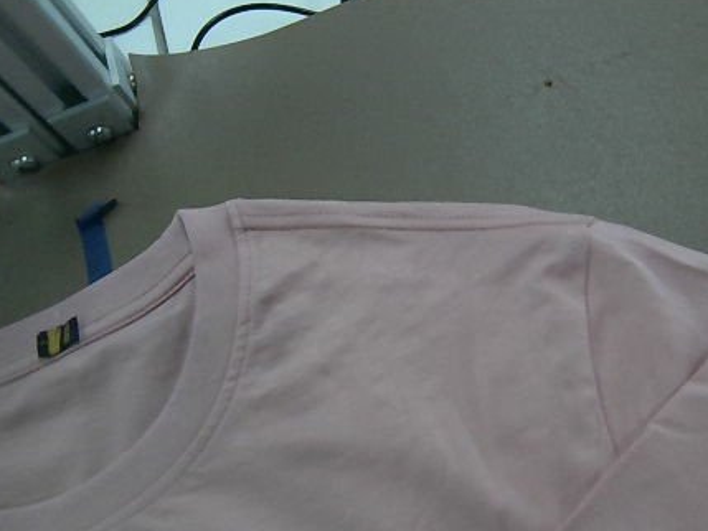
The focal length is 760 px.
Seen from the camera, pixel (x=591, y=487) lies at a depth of 22.0cm.
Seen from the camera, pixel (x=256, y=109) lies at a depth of 31.9cm.
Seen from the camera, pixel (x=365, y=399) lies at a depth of 25.2cm.
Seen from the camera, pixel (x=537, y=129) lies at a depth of 28.1cm.
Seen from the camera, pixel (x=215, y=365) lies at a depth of 27.1cm.
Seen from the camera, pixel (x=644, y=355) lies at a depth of 23.2cm.
